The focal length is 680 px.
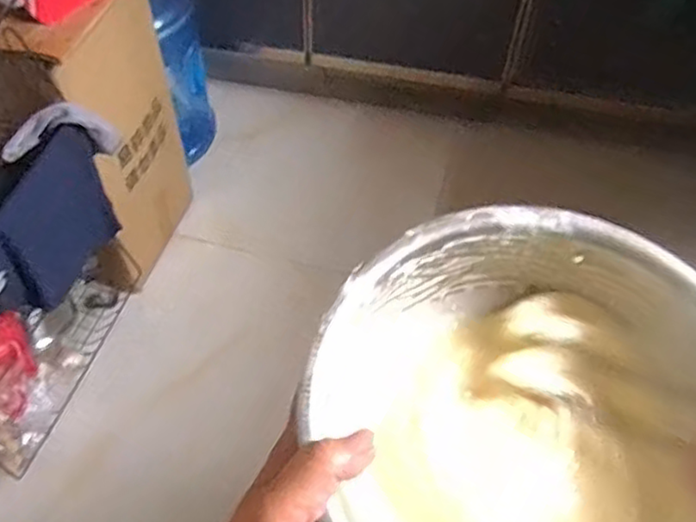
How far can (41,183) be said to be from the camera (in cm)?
80.3

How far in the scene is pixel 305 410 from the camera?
1.038ft

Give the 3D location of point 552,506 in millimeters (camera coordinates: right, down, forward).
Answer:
(101, 124, 356)

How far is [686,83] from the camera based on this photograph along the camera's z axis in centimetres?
108.8

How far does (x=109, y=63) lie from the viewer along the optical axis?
905 millimetres

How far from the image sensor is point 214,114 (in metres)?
1.371

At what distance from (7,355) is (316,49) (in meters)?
0.819

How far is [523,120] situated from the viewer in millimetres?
1264

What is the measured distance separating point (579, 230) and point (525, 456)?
0.121 meters

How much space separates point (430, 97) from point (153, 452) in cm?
81.7

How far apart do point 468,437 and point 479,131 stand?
1008 millimetres

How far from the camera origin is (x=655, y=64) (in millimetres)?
1120

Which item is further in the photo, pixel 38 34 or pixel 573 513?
pixel 38 34

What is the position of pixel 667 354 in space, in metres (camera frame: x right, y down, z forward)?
(0.160, 0.047, 0.367)

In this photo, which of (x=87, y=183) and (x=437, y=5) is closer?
(x=87, y=183)

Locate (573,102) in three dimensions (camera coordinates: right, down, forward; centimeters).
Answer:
(37.7, -27.0, 121.2)

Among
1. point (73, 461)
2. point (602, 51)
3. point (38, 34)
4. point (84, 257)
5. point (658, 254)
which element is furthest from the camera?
point (602, 51)

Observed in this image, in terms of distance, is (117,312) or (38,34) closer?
(38,34)

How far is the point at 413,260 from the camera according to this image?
35.9 cm

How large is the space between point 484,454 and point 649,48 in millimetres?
952

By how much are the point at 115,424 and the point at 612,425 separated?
0.870m

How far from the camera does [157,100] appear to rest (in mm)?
1083

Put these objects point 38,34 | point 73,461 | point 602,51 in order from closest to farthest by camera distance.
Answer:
point 38,34 → point 73,461 → point 602,51
